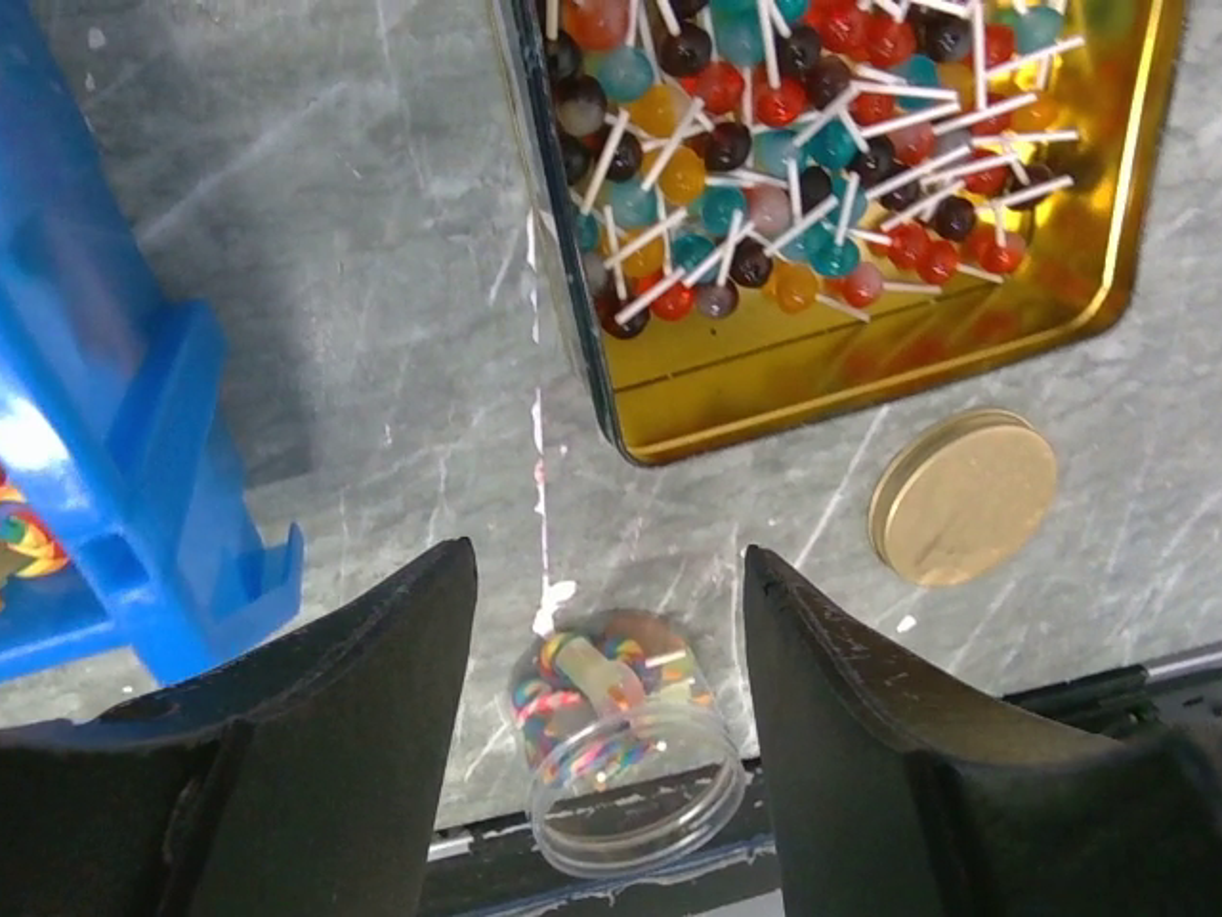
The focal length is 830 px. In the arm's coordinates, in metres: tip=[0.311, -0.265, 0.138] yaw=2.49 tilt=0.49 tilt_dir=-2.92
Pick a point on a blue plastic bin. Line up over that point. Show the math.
Blue plastic bin: pixel (44, 295)
Spot straight below the gripper: (490, 321)
Gap right in the image: about -0.090 m
Gap up in the image: about 0.041 m
Image right, in the arm's axes = (cos(yaw), sin(yaw)) = (cos(2.49), sin(2.49)) = (-0.795, 0.606)
Image up, in the arm's axes = (-sin(yaw), cos(yaw)) = (-0.606, -0.795)
Move = gap right * image right + gap up * image up = -0.090 * (-0.795, 0.606) + 0.041 * (-0.606, -0.795) = (0.047, -0.087) m
Target = tip + move = (0.311, -0.265) + (0.047, -0.087) = (0.358, -0.352) m
Length of the move = sqrt(0.047^2 + (-0.087)^2) = 0.099 m
Lined up already (within 0.02 m)? 0.099 >= 0.02, so no
